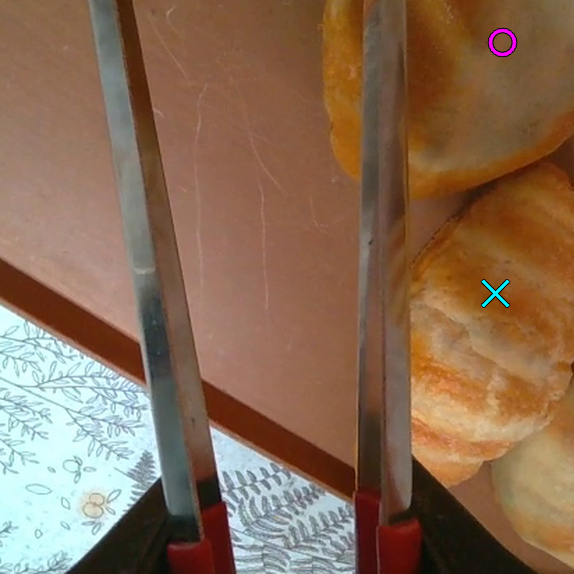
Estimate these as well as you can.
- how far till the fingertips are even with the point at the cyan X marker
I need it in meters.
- 0.080m
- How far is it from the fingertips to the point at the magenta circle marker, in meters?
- 0.111m
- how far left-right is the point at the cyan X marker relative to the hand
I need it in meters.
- right 0.064m
